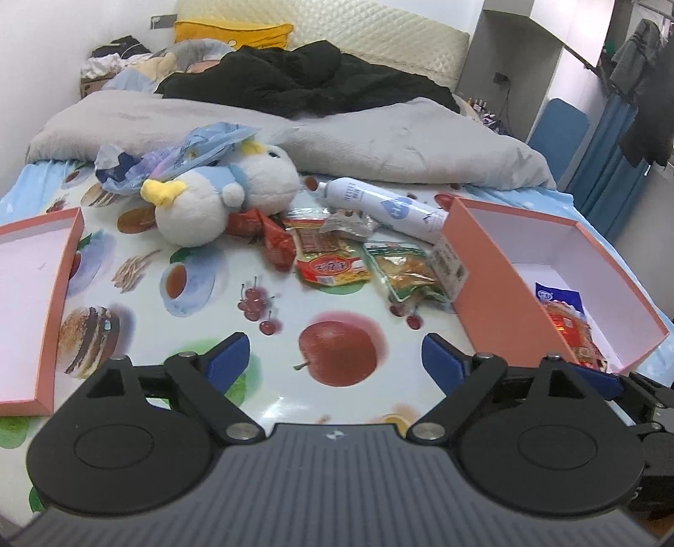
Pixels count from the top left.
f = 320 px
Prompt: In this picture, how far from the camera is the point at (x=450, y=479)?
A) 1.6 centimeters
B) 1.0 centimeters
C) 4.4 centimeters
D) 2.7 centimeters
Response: C) 4.4 centimeters

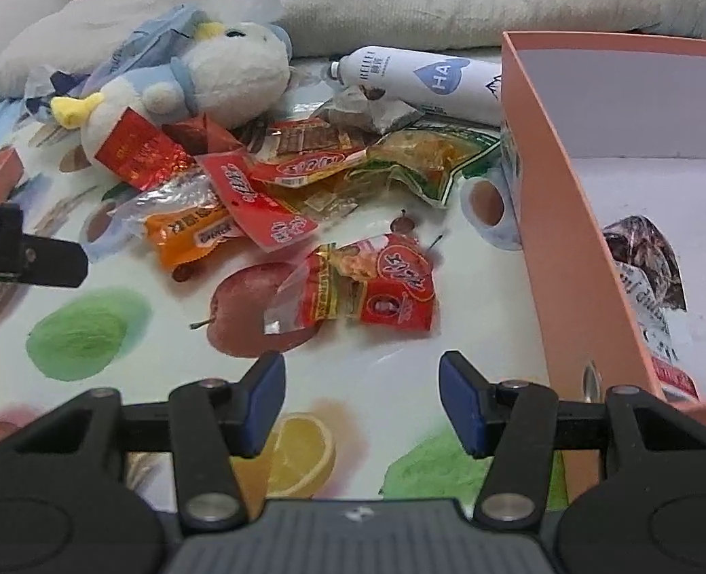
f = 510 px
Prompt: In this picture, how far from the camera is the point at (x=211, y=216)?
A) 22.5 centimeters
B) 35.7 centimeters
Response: B) 35.7 centimeters

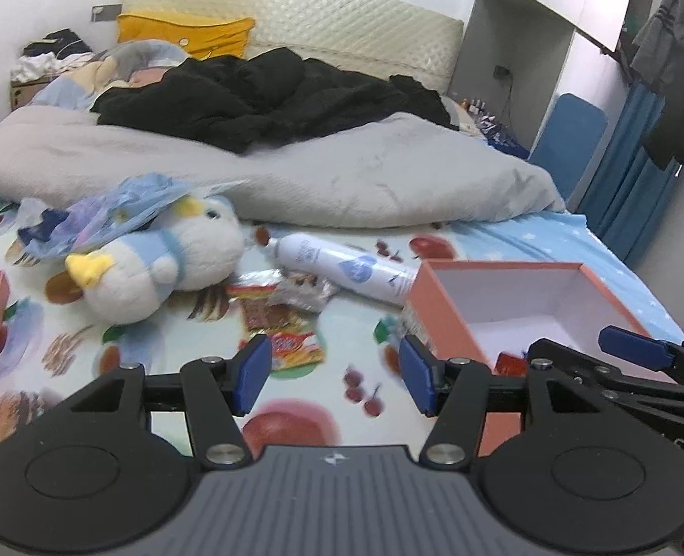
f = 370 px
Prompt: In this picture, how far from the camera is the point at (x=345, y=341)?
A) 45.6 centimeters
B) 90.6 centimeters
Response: A) 45.6 centimeters

